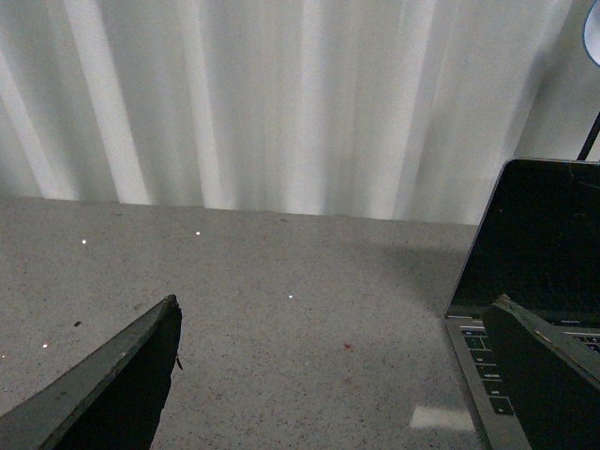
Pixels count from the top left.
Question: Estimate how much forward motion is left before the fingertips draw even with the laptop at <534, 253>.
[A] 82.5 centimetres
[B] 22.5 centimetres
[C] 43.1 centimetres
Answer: B

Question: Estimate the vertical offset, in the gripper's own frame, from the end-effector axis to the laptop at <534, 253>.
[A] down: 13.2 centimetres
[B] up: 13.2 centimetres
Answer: A

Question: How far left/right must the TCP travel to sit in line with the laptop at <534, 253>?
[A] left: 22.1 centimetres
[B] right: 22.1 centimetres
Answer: B

